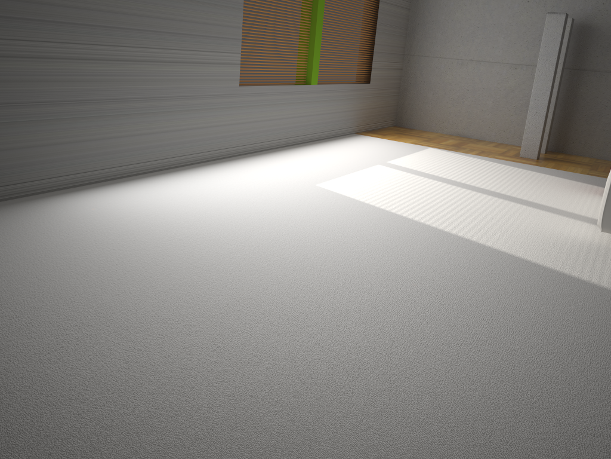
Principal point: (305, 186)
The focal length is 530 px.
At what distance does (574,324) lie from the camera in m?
2.31

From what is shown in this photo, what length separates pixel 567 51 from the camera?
662cm

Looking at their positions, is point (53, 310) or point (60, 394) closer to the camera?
point (60, 394)

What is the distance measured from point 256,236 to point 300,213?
1.81 feet

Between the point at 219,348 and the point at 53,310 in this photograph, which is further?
the point at 53,310

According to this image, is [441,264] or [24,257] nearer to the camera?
[24,257]

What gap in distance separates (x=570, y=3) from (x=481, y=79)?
141 centimetres

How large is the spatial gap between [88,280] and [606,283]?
260 centimetres

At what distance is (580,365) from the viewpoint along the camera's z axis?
1992mm

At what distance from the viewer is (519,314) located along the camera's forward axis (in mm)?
2356

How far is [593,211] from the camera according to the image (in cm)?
421

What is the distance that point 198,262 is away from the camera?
2608 mm

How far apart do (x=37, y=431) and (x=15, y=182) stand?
7.36 ft

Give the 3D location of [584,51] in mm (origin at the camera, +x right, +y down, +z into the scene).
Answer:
(3553, -1724, 6718)

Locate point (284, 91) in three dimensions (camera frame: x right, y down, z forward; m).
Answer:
(-0.22, -1.00, 5.52)

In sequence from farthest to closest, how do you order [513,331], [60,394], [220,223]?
1. [220,223]
2. [513,331]
3. [60,394]

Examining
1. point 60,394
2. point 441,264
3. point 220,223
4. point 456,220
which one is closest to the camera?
point 60,394

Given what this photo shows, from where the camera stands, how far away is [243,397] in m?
1.65

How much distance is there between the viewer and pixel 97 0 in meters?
3.49

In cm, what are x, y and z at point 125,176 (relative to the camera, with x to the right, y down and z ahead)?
(-136, -8, 398)

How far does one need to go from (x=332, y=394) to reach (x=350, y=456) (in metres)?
0.27

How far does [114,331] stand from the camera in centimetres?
194

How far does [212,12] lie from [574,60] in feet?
16.0
